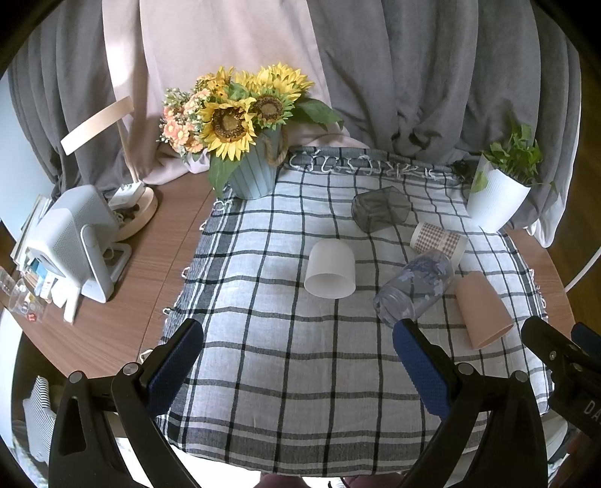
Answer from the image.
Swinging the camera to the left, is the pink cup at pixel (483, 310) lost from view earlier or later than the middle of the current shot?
earlier

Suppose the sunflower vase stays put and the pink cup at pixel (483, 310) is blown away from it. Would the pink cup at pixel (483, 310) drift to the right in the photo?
yes

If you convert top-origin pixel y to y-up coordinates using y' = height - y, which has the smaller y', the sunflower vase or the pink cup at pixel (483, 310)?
the pink cup

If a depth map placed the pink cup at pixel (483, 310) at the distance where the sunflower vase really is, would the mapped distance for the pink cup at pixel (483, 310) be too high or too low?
too high

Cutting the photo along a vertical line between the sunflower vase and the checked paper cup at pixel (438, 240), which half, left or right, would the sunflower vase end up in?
left

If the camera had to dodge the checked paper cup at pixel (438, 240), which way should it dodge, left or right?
left

